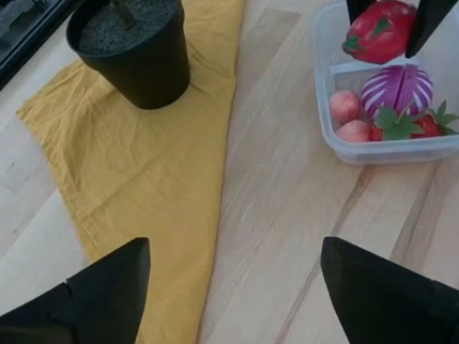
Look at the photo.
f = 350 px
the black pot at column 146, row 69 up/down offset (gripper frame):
56 mm up
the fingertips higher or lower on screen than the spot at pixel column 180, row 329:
higher
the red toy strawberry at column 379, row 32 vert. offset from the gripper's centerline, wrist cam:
83 mm up
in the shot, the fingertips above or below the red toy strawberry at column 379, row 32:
below
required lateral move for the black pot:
left
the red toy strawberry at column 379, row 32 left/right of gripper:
right
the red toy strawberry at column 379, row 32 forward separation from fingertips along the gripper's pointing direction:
197 mm
